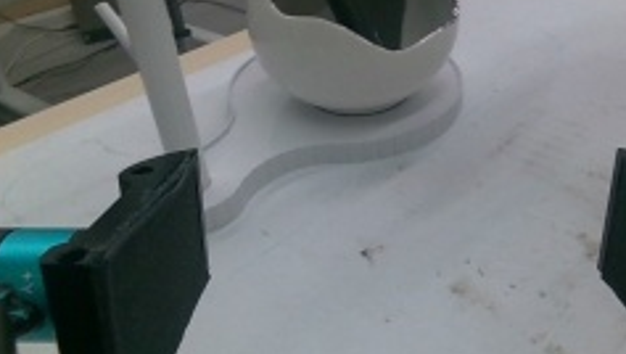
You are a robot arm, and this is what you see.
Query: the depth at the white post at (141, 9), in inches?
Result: Approx. 10.5 in.
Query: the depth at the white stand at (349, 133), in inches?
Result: Approx. 14.4 in.
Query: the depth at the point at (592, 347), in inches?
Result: Approx. 9.5 in.
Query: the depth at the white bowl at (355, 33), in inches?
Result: Approx. 12.9 in.
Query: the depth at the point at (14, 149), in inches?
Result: Approx. 16.2 in.
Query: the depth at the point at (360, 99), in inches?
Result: Approx. 13.8 in.
